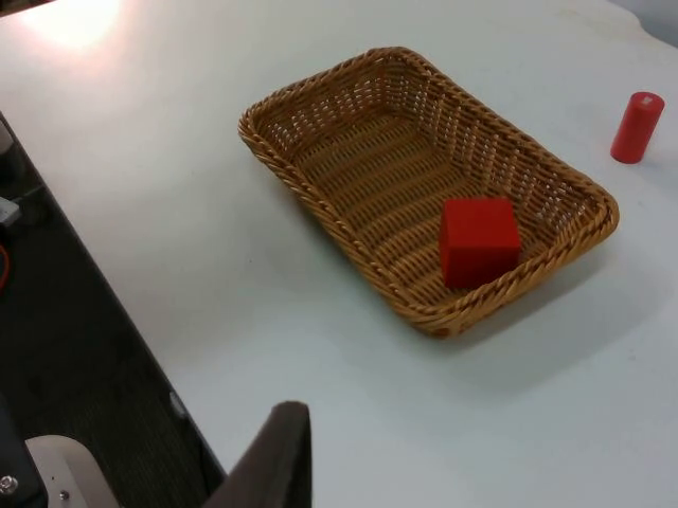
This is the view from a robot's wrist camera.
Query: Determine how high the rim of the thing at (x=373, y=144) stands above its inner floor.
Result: about 5.3 centimetres
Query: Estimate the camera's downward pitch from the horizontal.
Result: about 46°
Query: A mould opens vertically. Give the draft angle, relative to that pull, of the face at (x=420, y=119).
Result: about 17°
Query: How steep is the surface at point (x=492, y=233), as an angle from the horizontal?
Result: about 2°
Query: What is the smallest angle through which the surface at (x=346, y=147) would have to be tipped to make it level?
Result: about 1°
